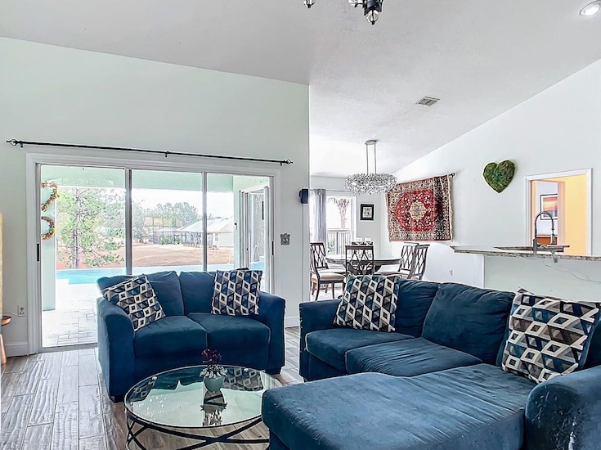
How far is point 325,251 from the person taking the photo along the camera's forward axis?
26.3 feet

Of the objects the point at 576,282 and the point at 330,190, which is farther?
the point at 330,190

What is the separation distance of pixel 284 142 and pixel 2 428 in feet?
13.3

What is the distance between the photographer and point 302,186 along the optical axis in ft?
18.2

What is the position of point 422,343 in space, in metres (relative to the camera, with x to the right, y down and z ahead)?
(0.78, 0.77, 2.94)

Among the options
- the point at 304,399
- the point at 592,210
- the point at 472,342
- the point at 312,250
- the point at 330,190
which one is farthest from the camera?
the point at 330,190

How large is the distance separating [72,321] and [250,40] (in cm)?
354

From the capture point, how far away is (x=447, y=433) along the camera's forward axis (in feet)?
5.38

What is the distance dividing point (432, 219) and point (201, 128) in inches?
198

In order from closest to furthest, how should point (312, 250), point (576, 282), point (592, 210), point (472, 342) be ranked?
point (472, 342), point (576, 282), point (592, 210), point (312, 250)

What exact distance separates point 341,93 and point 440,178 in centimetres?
326

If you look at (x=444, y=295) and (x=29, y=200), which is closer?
(x=444, y=295)

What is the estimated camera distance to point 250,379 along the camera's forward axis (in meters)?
2.70

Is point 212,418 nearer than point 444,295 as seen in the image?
Yes

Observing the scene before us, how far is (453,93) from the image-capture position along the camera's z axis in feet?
19.8

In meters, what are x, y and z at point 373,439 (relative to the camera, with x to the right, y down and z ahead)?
(0.25, 0.76, 1.57)

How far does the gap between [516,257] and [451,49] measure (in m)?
2.30

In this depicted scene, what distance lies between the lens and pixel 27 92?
407 cm

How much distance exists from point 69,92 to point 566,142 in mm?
6148

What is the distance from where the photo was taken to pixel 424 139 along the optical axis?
7.69 meters

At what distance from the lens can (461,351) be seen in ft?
9.11

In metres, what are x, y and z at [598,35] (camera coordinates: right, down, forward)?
(3.21, -2.06, 5.14)

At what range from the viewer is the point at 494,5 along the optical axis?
4270 mm
